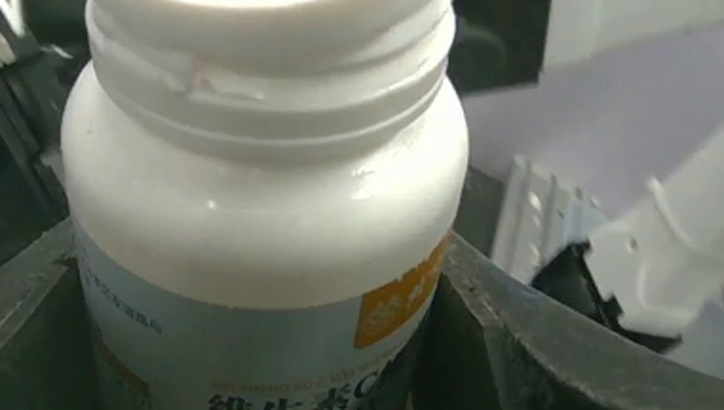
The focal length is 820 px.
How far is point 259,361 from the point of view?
0.311ft

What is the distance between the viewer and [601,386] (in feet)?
0.248

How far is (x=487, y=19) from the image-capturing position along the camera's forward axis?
0.988 ft

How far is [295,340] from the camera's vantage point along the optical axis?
3.66 inches

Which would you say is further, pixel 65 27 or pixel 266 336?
pixel 65 27

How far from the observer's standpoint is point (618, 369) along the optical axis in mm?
82

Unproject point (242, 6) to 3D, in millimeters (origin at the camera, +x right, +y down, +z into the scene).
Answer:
(-10, -16, 66)

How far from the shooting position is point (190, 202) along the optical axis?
8.2 cm

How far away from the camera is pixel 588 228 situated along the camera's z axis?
0.841 m

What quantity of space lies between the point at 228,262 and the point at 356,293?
0.015 meters

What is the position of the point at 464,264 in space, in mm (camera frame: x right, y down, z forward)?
(13, 8, 115)

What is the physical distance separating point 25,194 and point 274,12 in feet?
0.842

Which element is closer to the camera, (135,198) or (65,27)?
(135,198)

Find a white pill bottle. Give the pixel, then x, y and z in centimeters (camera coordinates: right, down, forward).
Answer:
(266, 215), at (-1.0, 0.1, 8.2)

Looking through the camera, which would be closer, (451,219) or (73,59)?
(451,219)

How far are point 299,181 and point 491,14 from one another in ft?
0.768

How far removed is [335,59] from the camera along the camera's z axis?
7.3 centimetres
